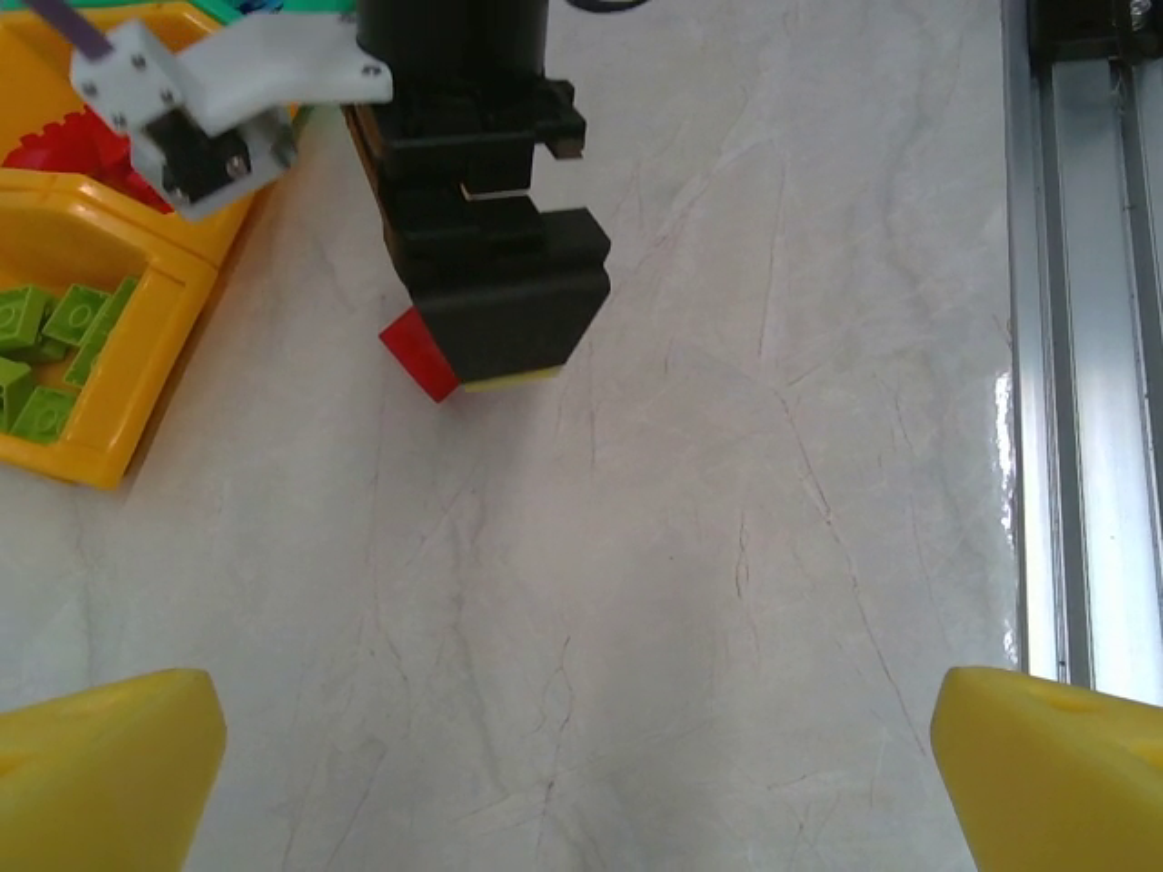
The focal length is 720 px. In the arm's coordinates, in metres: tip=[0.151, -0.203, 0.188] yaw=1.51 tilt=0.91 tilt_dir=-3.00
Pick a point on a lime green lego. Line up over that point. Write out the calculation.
Lime green lego: at (46, 413)
Where the gripper would land: (701, 740)
Offset right in the image ≈ -0.317 m
Offset up in the image ≈ 0.159 m
Image right, in the arm's axes = (cos(yaw), sin(yaw)) = (cos(1.51), sin(1.51)) = (0.061, 0.998)
Image up, in the arm's axes = (-sin(yaw), cos(yaw)) = (-0.998, 0.061)
Move = offset right × image right + offset up × image up = -0.317 × (0.061, 0.998) + 0.159 × (-0.998, 0.061) = (-0.178, -0.307) m
Goal = tip + move = (0.151, -0.203) + (-0.178, -0.307) = (-0.027, -0.510) m
Length of the move = √((-0.178)² + (-0.307)²) = 0.355 m
Lined up already (within 0.02 m)? 0.355 ≥ 0.02, so no
